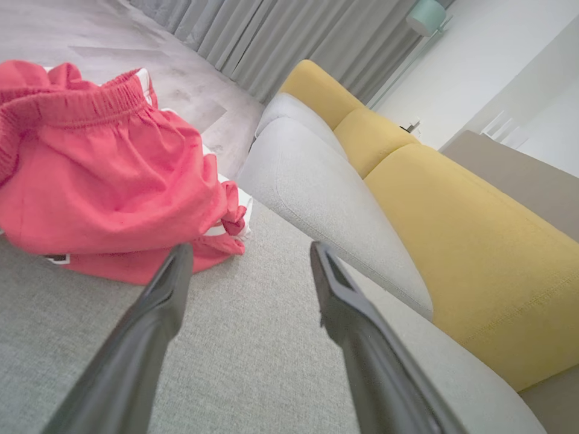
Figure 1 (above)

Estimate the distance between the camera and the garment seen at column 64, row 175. Depth: 0.4 feet.
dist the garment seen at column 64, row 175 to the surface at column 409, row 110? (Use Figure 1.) The distance is about 9.2 feet.
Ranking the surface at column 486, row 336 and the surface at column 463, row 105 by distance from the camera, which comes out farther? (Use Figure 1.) The surface at column 463, row 105 is farther.
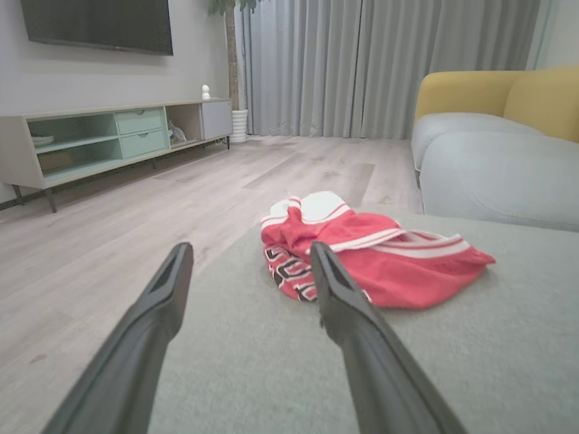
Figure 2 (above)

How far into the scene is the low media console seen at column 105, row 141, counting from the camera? 6.1 feet from the camera.
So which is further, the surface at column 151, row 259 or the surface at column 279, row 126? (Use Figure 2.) It would be the surface at column 279, row 126.
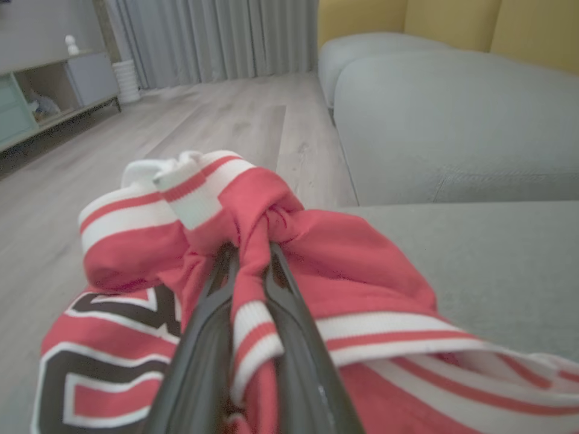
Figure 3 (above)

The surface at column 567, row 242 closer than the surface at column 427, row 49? Yes.
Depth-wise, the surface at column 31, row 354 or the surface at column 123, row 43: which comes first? The surface at column 31, row 354 is in front.
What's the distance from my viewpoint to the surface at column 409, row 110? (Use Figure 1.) About 8.4 feet from the camera.
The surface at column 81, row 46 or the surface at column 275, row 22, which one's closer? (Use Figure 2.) The surface at column 81, row 46, by the look of it.
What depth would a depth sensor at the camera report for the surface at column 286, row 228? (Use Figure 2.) I'd estimate 1.0 feet.
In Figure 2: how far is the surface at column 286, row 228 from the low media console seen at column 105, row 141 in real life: About 6.7 feet, straight-line.
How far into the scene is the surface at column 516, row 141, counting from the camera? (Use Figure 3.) Close to 1.6 feet.
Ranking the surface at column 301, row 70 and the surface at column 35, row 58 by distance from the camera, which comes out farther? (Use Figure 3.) The surface at column 301, row 70.
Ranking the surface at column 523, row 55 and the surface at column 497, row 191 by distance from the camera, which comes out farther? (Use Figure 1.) I'd go with the surface at column 523, row 55.
